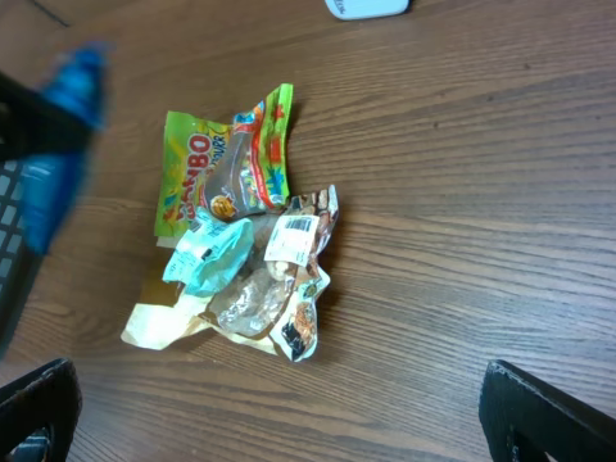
- point (244, 315) z-depth: 0.351 metres
- point (436, 311) distance from point (196, 49): 0.482 metres
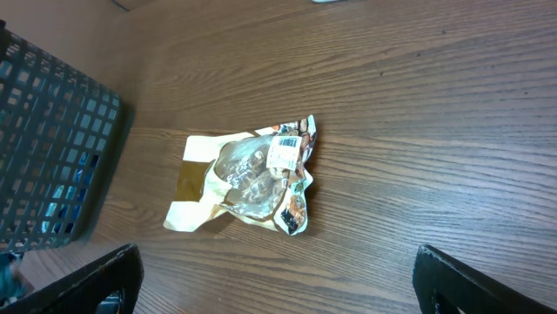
- point (481, 115) z-depth: 0.280 metres
- point (495, 34) distance from point (481, 115): 0.092 metres
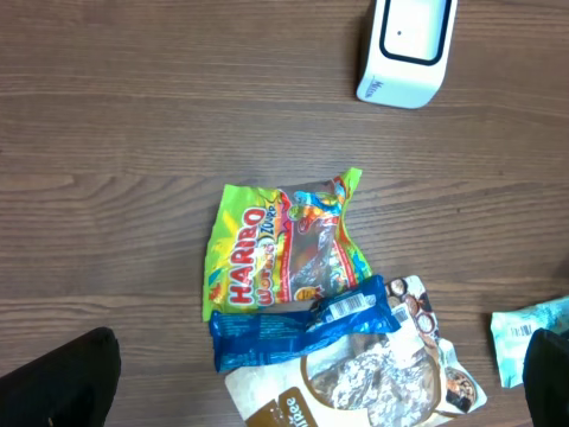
- point (334, 205) z-depth: 0.386 metres
- point (427, 131) distance from point (334, 205): 0.174 metres
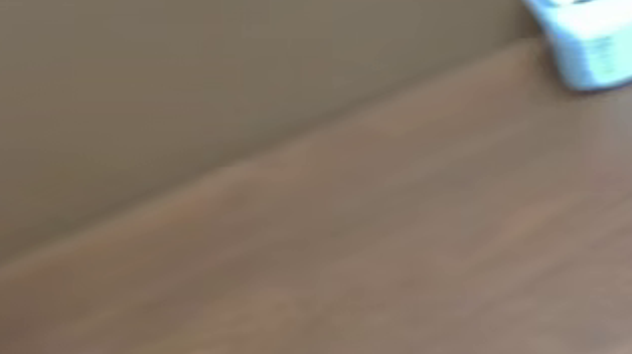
- point (325, 310) z-depth: 0.406 metres
- point (526, 350) distance from point (365, 83): 0.369 metres
